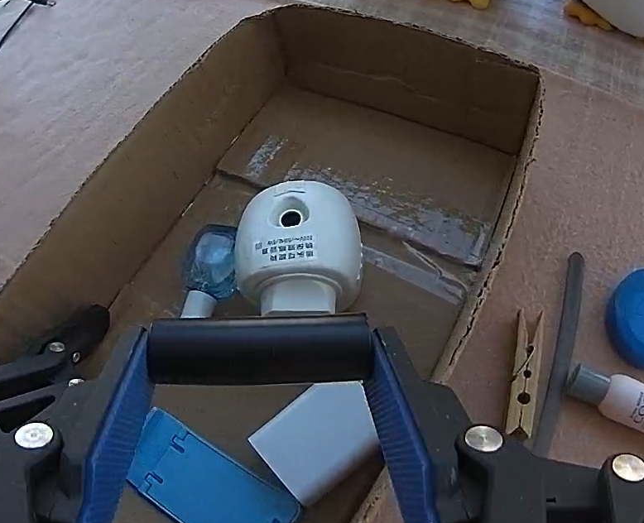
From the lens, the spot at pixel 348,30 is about 262 mm away.
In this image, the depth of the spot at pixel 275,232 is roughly 200 mm.
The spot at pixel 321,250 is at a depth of 194 mm.
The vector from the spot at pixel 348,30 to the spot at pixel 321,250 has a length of 141 mm.
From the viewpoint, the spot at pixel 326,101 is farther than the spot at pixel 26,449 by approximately 234 mm.
